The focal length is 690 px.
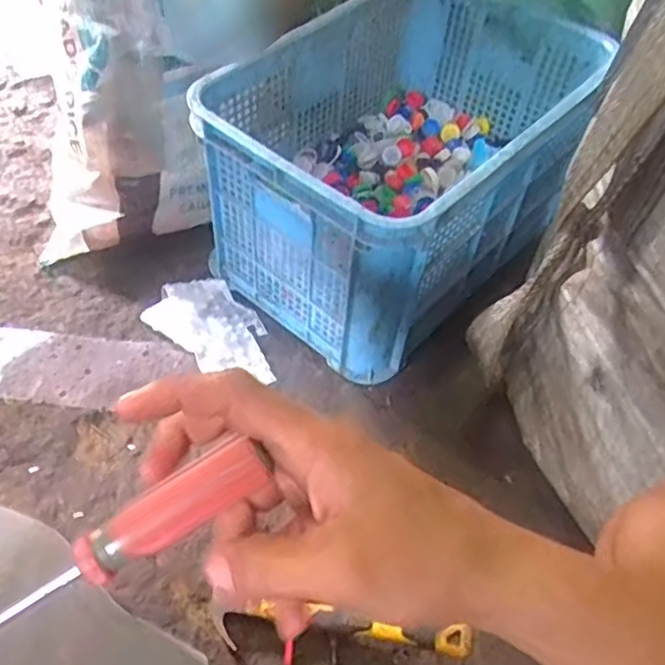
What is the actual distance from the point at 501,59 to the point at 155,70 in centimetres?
50.4

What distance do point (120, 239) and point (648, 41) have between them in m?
0.73

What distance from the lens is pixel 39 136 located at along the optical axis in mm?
1189

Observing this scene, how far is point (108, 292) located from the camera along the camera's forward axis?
100.9cm

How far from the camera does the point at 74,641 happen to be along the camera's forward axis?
1.374 feet

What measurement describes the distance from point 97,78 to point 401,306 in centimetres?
49.8

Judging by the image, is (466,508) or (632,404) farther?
(632,404)

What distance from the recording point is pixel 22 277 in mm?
1002

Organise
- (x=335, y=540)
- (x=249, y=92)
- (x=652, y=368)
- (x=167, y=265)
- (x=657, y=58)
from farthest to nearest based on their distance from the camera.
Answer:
(x=167, y=265) → (x=249, y=92) → (x=652, y=368) → (x=657, y=58) → (x=335, y=540)

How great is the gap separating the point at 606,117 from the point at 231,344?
579 mm

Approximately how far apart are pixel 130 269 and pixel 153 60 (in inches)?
11.86

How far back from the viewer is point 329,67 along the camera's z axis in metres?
0.99

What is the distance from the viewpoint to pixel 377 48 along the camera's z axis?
3.438 feet

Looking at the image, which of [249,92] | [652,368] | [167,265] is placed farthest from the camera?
[167,265]

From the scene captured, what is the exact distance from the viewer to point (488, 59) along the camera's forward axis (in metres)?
1.04

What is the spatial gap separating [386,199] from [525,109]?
0.25 metres

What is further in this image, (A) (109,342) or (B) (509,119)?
(B) (509,119)

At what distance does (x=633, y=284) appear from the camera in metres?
0.63

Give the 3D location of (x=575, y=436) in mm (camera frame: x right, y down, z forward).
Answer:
(265, 114, 760)

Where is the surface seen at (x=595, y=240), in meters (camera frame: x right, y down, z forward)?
(0.257, -0.090, 0.683)

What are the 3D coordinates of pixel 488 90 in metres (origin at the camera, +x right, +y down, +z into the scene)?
(0.241, -0.376, 1.079)

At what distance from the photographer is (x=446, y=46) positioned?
3.526ft

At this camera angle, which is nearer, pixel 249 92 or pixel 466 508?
pixel 466 508
